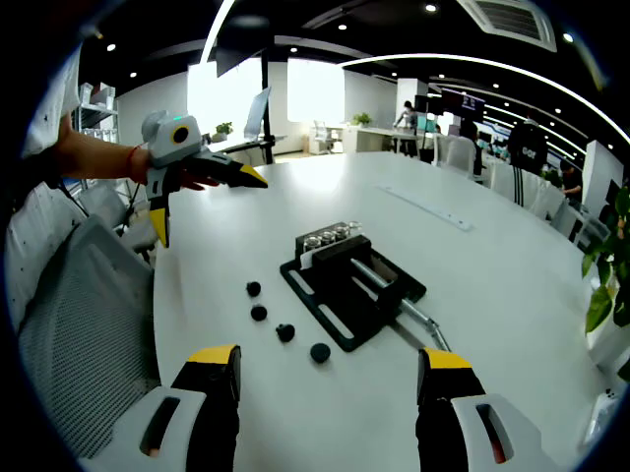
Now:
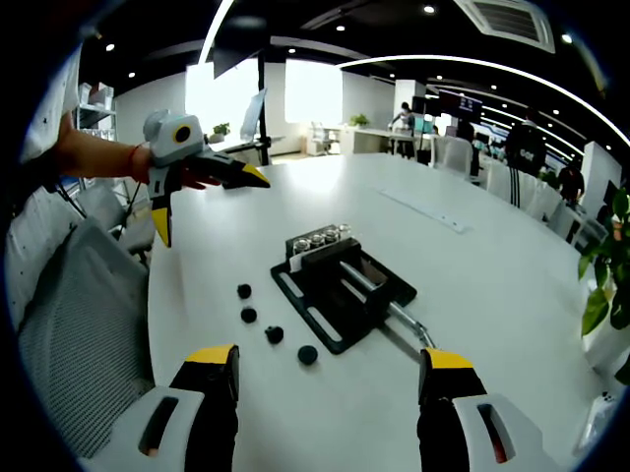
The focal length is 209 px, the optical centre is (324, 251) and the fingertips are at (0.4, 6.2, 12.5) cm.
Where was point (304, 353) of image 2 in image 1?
[316, 351]
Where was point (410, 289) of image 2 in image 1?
[420, 286]
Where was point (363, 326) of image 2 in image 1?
[375, 324]
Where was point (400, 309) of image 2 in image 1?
[412, 305]
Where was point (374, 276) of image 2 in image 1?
[385, 273]
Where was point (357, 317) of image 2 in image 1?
[369, 314]
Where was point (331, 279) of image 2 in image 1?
[342, 277]
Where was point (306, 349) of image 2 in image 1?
[318, 347]
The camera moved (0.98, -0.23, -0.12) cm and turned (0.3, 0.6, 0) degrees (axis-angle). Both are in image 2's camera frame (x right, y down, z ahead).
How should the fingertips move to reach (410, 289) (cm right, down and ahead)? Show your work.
In image 1: (420, 286)
Lens distortion: small
Without the rotation = (420, 286) rotated by (-0.3, -0.6, 0) degrees = (417, 287)
Disparity in x = 417 - 410 = 7 px, too small to triangulate
Estimated depth ~ 25.3 cm
Right of the camera ~ 11.3 cm
Down from the camera ~ 5.0 cm
From the fingertips = (right, down, depth) - fingertips = (11.3, 5.0, 25.3) - (0.4, 6.2, 12.5) = (10.9, -1.2, 12.8) cm
Would closing now pinch that exact spot? no
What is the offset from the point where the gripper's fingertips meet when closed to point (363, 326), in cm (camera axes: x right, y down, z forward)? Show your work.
In image 1: (375, 324)
Lens distortion: small
Without the rotation = (375, 324) rotated by (-0.3, -0.6, 0) degrees = (373, 325)
Disparity in x = 373 - 363 = 10 px
Pixels from centre = 373 - 324 = 49 px
Depth = (focal length * move right - pixels from centre * move ahead) / disparity = (209 * 0.98 - 49 * (-0.12)) / 10 = (204.82 - (-5.88)) / 10 = 210.7 / 10 = 21.1 cm
Right of the camera ~ 4.2 cm
Down from the camera ~ 8.1 cm
From the fingertips = (right, down, depth) - fingertips = (4.2, 8.1, 21.1) - (0.4, 6.2, 12.5) = (3.8, 1.9, 8.6) cm
Would closing now pinch that exact spot? no
